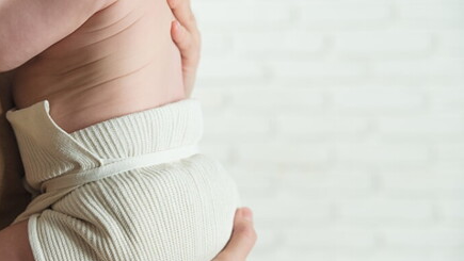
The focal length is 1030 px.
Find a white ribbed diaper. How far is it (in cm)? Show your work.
Location: (124, 200)
Opposite edges: (26, 179), (230, 226)
Size in the image = sqrt((230 - 26)^2 + (226 - 179)^2) = 209 px
Real size: about 19.5 cm
Depth = focal length * real size / size in the image = 1030 * 19.5 / 209 = 96.1 cm
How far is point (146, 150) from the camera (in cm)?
97.6
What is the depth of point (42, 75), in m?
0.99
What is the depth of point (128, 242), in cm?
92.5
